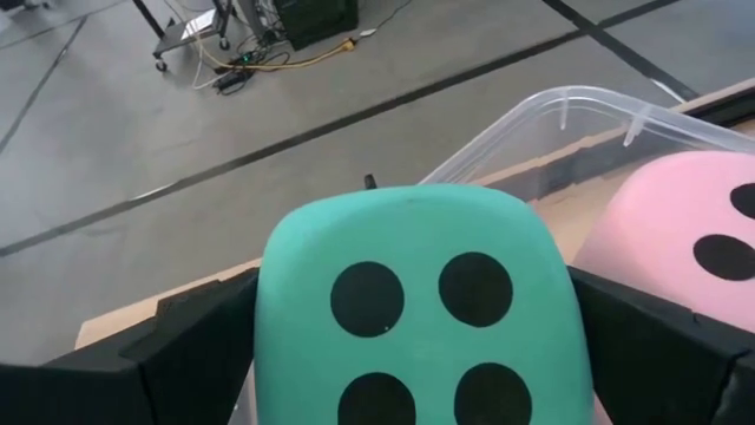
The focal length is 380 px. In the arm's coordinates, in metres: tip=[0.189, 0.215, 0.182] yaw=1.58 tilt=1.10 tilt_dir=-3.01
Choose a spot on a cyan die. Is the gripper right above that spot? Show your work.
Cyan die: pixel (419, 308)
Spot straight below the gripper: (415, 282)
Offset right in the picture ≈ 0.003 m
Offset up in the picture ≈ -0.017 m
Picture right, in the arm's axes = (cos(yaw), sin(yaw)) = (cos(1.58), sin(1.58)) = (-0.009, 1.000)
Picture up, in the arm's axes = (-sin(yaw), cos(yaw)) = (-1.000, -0.009)
Move = offset right · picture right + offset up · picture up = 0.003 · (-0.009, 1.000) + (-0.017) · (-1.000, -0.009) = (0.017, 0.003) m
Target = tip + move = (0.189, 0.215) + (0.017, 0.003) = (0.206, 0.218) m
Length of the move = √(0.017² + 0.003²) = 0.017 m
Lined up (within 0.02 m)? 0.017 < 0.02, so yes
